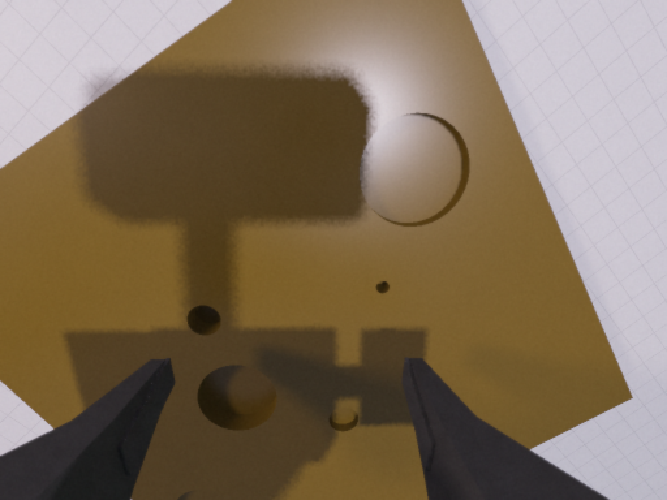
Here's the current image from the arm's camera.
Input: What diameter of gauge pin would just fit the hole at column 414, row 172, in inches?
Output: 1.4 inches
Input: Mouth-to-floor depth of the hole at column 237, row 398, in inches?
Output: 0.3 inches
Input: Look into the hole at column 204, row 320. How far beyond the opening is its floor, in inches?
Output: 0.4 inches
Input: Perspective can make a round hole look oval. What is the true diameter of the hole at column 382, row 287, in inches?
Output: 0.2 inches
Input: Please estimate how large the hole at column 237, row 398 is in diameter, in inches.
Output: 1.2 inches
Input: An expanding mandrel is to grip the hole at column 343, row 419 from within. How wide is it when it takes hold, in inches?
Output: 0.5 inches
